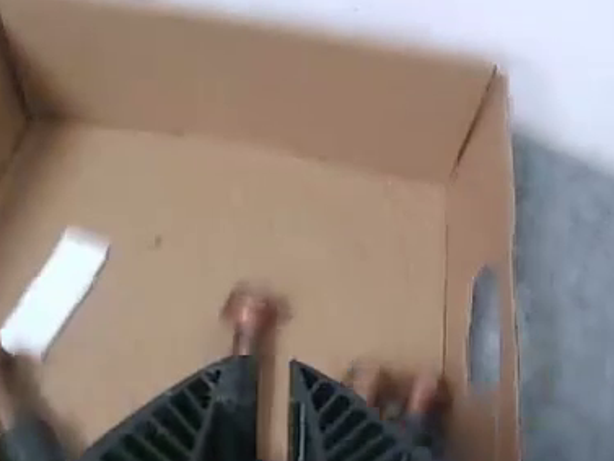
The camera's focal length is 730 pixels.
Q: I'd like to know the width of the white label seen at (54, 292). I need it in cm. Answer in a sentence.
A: The breadth of the white label seen at (54, 292) is about 1.8cm.
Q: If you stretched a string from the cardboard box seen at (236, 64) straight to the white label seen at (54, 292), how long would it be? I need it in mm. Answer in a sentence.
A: The direct distance between the cardboard box seen at (236, 64) and the white label seen at (54, 292) works out to 108mm.
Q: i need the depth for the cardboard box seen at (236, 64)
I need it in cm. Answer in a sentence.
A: From the viewpoint of this photo, the cardboard box seen at (236, 64) is 27.9cm away.
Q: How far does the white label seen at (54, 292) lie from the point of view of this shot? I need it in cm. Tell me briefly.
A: The white label seen at (54, 292) sits 26.6cm from the camera.
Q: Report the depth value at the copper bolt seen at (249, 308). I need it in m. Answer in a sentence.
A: Along the camera's viewing axis, the copper bolt seen at (249, 308) is 0.256m out.
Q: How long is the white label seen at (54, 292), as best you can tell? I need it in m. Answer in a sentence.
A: Tip to tip, the white label seen at (54, 292) measures about 0.051m.
